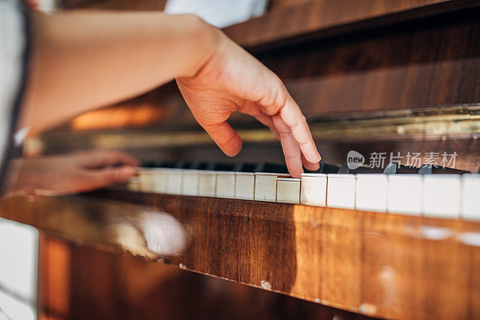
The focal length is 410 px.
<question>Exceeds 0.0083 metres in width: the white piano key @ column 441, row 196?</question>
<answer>Yes</answer>
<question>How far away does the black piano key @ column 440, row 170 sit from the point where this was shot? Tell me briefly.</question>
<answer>Estimated at 0.239 metres.</answer>
